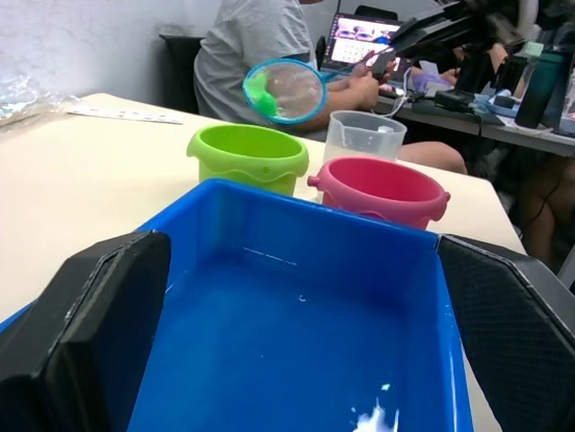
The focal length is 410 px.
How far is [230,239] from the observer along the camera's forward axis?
353mm

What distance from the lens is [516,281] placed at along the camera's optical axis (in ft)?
0.223

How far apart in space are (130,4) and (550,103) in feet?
3.984

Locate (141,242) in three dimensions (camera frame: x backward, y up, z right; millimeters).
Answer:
(-80, -5, -28)

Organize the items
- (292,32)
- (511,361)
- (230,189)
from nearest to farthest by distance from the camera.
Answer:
(511,361)
(230,189)
(292,32)

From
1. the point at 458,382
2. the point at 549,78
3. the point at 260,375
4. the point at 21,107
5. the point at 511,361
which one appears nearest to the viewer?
the point at 511,361

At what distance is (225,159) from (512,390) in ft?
1.073

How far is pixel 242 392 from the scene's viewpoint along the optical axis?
240mm

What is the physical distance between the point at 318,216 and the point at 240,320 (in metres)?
0.100

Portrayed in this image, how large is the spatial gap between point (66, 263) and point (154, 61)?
110.5 cm

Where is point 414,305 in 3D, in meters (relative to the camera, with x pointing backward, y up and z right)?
(-0.306, -0.067, 0.094)

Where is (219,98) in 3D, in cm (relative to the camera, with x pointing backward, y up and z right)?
(-107.1, 30.5, -17.7)

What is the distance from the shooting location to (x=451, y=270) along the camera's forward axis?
0.091m

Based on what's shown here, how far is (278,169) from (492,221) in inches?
13.91

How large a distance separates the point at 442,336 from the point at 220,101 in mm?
975

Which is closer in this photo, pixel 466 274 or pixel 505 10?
pixel 466 274

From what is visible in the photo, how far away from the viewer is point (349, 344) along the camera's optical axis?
28.7 centimetres

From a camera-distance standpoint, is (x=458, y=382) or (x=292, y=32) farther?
(x=292, y=32)

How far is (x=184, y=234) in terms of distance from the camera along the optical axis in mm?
303

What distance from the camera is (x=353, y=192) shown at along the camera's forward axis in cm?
34.5

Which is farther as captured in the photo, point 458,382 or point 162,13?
point 162,13

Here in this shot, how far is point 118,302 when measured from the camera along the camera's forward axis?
65 millimetres

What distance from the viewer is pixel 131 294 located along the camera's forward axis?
71 mm
